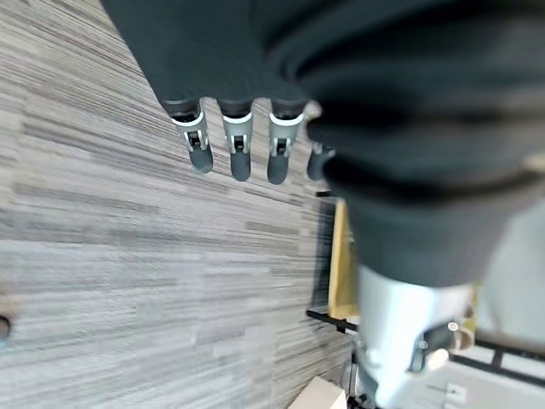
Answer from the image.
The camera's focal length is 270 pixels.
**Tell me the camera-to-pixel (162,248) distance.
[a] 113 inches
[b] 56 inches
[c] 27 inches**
c

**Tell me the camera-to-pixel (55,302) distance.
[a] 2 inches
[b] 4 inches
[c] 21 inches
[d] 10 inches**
c

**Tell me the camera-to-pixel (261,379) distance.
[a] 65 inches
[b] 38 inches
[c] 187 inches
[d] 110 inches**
b

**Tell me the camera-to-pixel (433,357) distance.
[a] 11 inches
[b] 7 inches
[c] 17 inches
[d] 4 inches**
d

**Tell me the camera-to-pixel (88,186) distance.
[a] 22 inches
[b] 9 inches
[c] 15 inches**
a

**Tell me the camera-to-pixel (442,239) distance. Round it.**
3 inches

